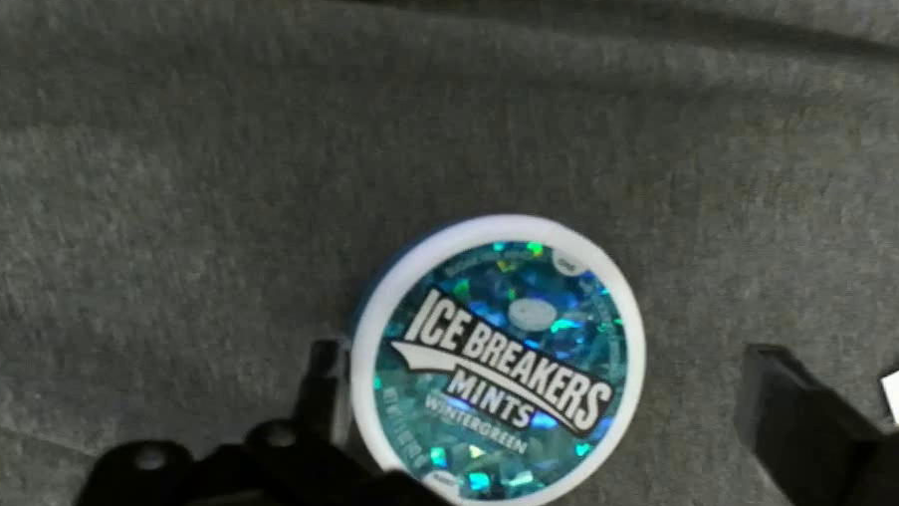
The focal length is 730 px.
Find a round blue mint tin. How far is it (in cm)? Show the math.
Pixel: (497, 371)
Endpoints: (372, 293), (626, 427)
Size in the image = √((626 - 372)² + (427 - 293)²) = 287 px
Real size ≈ 8.0 cm
Distance from the camera = focal length · real size / size in the image = 730 · 8.0 / 287 = 20.3 cm
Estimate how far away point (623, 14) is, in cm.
20.0
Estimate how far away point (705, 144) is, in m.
0.216
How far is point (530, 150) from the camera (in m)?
0.205
